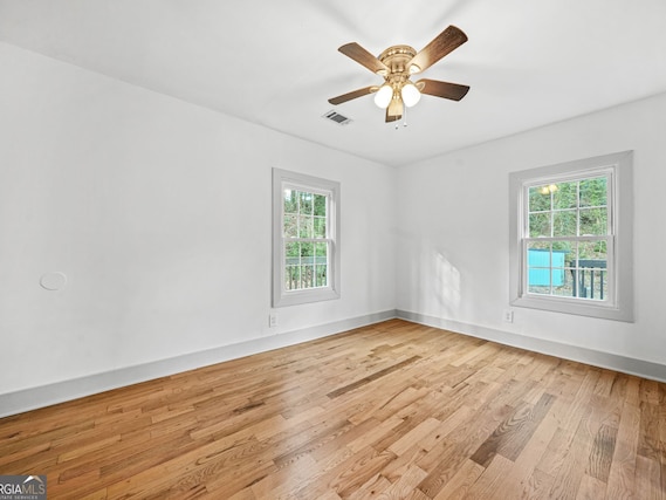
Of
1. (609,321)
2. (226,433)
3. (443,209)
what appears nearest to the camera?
(226,433)

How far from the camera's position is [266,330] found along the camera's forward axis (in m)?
3.32

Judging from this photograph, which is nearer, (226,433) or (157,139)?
(226,433)

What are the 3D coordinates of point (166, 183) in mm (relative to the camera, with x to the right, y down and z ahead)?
(-1537, -621, 2734)

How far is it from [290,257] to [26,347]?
232 cm

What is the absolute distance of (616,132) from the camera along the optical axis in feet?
8.72

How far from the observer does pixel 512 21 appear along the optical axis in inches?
68.1

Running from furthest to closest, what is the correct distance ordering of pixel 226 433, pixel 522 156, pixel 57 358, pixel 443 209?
pixel 443 209 → pixel 522 156 → pixel 57 358 → pixel 226 433

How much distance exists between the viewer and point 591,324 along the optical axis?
110 inches

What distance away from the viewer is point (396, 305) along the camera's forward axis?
479cm

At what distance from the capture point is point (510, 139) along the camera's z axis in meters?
3.42

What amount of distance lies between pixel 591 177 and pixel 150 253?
4.44 metres

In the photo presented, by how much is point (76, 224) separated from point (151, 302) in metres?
0.83

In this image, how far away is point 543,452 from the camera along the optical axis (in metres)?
1.59

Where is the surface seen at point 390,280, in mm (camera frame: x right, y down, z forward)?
(978, 512, 4734)

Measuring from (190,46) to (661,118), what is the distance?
4.02 m

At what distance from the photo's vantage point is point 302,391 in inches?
93.2

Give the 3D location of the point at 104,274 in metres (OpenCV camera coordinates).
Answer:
(-1.87, 0.20, 2.44)

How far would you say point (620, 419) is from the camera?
187 centimetres

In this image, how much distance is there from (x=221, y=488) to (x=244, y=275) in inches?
79.3

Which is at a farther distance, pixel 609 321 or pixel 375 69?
pixel 609 321

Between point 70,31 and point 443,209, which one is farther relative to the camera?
point 443,209

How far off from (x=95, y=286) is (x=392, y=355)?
281 cm
